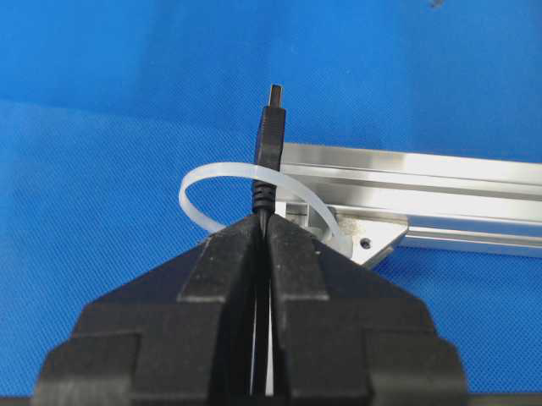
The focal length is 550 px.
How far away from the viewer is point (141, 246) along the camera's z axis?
0.762 feet

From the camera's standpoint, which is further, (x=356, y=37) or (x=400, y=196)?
(x=356, y=37)

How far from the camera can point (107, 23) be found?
0.301 m

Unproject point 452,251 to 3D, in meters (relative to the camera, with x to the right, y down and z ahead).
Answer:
(0.080, 0.018, 0.239)

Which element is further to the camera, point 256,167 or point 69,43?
point 69,43

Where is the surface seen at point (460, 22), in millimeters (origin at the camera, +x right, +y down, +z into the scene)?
(110, -108, 314)

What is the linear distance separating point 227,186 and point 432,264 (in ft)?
0.315

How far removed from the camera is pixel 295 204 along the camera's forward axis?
215mm

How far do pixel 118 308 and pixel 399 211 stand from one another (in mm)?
154

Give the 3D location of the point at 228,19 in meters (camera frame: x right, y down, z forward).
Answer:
(-0.022, -0.107, 0.306)

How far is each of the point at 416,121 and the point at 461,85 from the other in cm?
3.7

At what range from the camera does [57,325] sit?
21.4 cm

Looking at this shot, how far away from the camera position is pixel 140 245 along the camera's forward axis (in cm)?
23.3

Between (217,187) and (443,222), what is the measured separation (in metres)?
0.099

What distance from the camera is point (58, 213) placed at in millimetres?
239

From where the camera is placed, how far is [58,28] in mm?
297

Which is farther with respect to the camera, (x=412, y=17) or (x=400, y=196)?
(x=412, y=17)

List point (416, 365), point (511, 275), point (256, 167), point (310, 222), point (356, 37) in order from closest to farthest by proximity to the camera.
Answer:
point (416, 365), point (256, 167), point (310, 222), point (511, 275), point (356, 37)

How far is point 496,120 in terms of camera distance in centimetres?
27.9

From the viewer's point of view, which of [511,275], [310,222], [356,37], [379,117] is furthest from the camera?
[356,37]

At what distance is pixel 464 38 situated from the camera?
0.308 metres

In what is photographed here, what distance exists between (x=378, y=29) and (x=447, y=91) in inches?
2.18

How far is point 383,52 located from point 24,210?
19.9 centimetres
